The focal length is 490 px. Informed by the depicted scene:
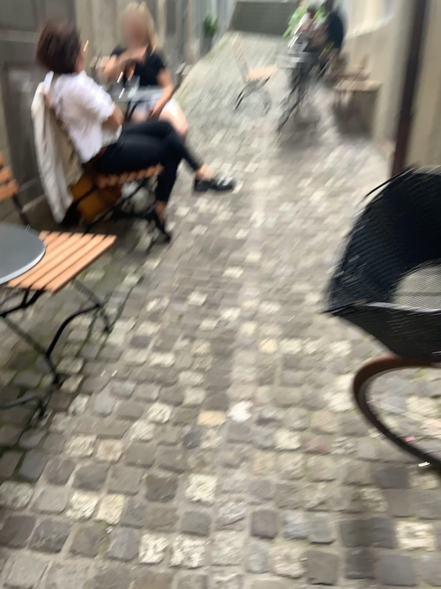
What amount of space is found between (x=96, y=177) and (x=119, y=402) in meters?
1.49

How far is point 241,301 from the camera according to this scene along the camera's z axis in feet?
8.38

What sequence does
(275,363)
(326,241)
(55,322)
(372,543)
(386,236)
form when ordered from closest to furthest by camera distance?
(386,236) → (372,543) → (275,363) → (55,322) → (326,241)

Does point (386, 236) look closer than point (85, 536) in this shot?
Yes

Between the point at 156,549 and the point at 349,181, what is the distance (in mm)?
3383

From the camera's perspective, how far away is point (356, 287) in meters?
1.07

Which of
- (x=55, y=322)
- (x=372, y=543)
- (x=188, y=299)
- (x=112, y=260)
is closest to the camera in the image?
(x=372, y=543)

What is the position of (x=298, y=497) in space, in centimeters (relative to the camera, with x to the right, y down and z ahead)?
(25, 66, 157)

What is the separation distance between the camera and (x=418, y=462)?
167 centimetres

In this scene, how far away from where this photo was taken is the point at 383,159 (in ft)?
14.7

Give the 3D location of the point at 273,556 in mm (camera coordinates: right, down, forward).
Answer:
(153, 764, 1402)

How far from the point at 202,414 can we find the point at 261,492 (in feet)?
1.30

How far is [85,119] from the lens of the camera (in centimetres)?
271

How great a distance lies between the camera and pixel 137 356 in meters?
2.14

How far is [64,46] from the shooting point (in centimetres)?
259

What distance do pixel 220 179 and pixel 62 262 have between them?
4.72 ft

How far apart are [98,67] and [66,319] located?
2.07 meters

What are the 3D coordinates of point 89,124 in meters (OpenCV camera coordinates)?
(-0.72, -0.90, 2.72)

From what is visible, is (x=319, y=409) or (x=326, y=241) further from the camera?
(x=326, y=241)

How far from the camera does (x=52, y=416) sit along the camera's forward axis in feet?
5.96

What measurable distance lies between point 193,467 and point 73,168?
2106 millimetres

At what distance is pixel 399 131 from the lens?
3.79 metres

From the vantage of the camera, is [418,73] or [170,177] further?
[418,73]
